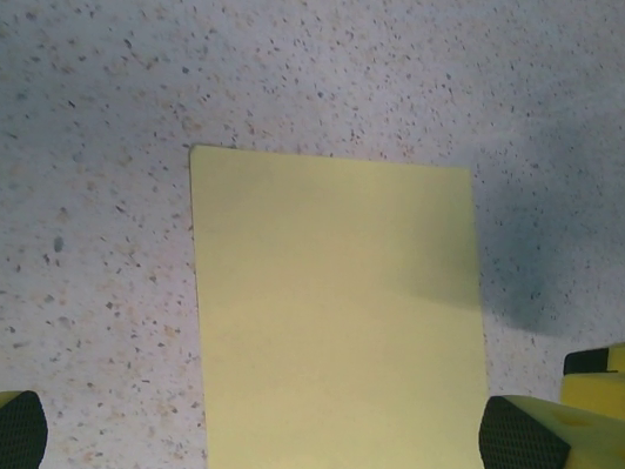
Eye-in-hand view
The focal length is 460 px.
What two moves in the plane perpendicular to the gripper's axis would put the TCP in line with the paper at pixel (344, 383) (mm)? 42 millimeters right, 94 millimeters down
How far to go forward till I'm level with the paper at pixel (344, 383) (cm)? 10.9 centimeters
